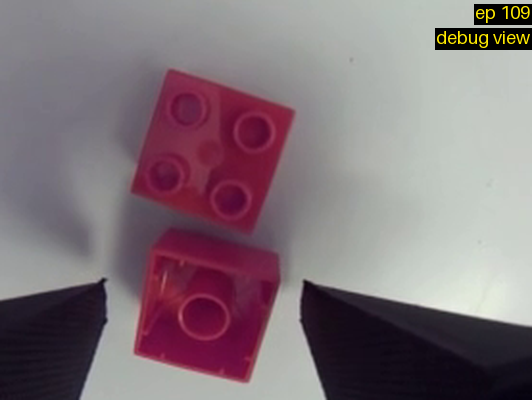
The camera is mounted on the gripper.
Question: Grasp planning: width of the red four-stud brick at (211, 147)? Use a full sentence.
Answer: The red four-stud brick at (211, 147) is approximately 0.031 metres in width.

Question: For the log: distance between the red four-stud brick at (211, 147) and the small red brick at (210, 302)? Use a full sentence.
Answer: Between the red four-stud brick at (211, 147) and the small red brick at (210, 302), the distance is 0.040 metres.

